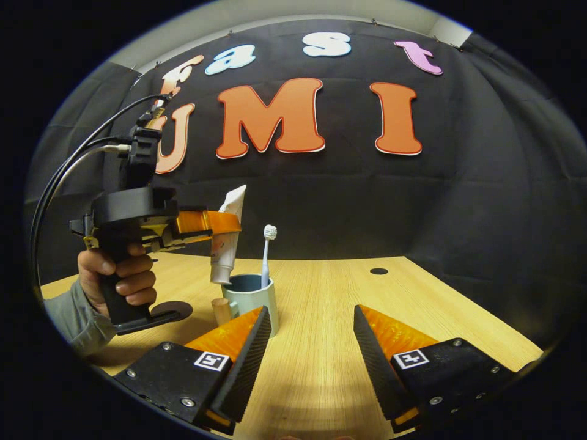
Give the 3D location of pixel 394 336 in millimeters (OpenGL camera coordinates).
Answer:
(56, -76, -83)

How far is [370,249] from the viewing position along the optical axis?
60.6cm

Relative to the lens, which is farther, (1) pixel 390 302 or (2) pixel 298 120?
(2) pixel 298 120

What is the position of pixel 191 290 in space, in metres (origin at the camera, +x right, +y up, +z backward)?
(-0.244, -0.185, -0.392)

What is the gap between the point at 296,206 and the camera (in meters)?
0.611

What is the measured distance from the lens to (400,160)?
509mm

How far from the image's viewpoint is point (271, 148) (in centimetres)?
57.6

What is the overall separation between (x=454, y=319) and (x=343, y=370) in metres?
0.211

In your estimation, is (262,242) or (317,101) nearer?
(317,101)

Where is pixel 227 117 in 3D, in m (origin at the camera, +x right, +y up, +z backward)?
(-0.238, 0.406, -0.570)

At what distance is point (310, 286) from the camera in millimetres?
428

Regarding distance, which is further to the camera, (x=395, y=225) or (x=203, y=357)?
(x=395, y=225)

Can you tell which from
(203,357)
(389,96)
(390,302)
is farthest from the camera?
(389,96)

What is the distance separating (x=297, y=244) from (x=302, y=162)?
0.980 ft

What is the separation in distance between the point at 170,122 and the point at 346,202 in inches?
31.94

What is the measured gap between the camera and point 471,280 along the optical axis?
1.300 ft

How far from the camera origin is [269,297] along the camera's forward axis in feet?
0.797

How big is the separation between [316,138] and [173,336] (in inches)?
25.11

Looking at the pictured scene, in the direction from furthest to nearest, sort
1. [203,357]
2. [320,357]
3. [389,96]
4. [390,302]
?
[389,96], [390,302], [320,357], [203,357]

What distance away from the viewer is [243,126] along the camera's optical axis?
0.573 metres

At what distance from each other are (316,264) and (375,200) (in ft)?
0.956

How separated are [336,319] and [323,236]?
367mm

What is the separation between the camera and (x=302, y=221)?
622 millimetres
